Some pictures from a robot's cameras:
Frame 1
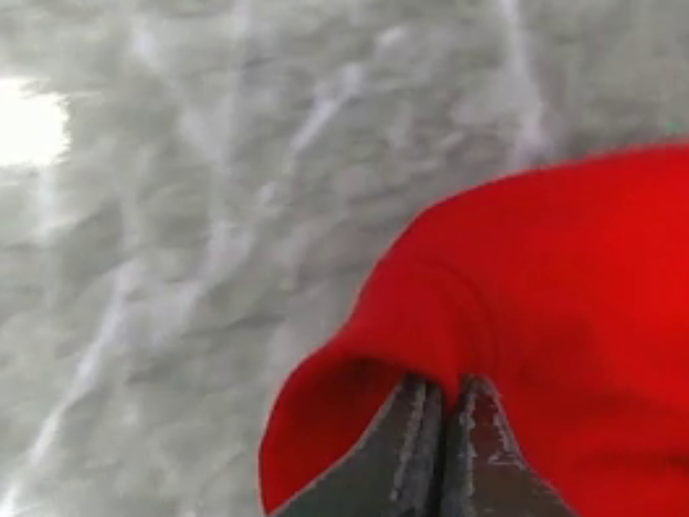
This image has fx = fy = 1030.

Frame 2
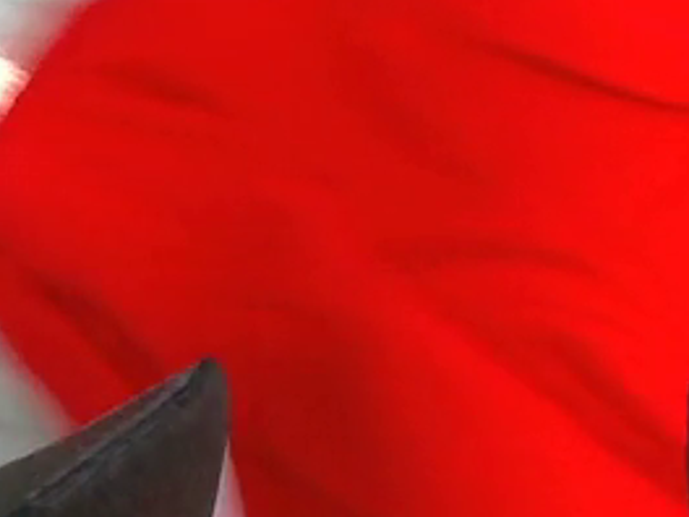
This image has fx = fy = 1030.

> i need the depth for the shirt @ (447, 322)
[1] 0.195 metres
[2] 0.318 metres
[2]
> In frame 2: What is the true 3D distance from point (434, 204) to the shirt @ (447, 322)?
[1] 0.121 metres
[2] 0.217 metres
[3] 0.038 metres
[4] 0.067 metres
[3]
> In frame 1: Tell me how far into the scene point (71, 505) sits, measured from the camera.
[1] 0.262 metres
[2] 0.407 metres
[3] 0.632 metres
[1]
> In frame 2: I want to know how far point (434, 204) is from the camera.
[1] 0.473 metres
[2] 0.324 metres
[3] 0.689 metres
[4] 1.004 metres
[2]
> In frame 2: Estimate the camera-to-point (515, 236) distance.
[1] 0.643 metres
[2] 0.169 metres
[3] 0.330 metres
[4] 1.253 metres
[3]
